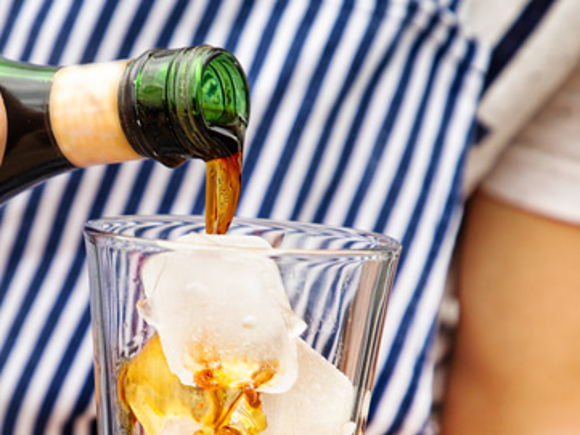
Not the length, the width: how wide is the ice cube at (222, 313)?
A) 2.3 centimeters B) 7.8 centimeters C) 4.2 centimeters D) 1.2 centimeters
C

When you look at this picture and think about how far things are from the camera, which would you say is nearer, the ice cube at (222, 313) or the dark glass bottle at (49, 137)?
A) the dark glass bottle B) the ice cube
B

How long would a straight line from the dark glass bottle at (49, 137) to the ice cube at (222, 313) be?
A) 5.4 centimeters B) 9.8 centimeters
B

